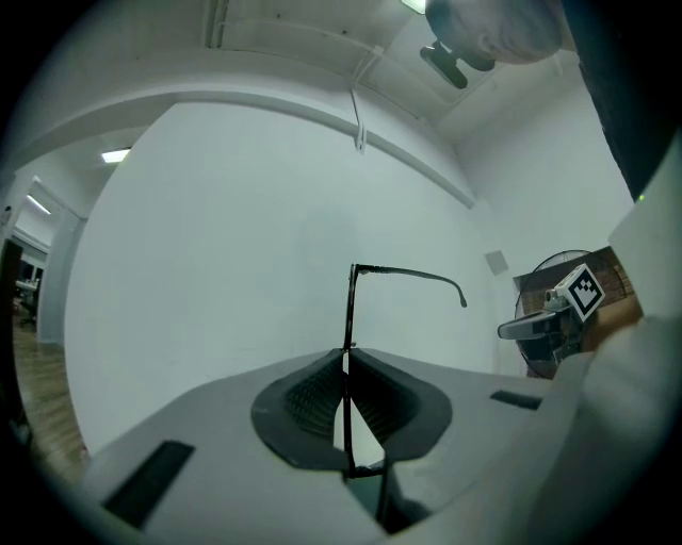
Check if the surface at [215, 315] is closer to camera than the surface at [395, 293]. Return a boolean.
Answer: true
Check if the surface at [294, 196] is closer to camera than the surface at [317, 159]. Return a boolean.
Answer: true
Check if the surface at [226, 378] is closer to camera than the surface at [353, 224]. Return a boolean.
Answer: true
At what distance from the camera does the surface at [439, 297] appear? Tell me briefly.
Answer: Maybe 68.1 cm.
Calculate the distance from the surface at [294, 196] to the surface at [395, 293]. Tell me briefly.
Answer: About 49.6 cm apart.
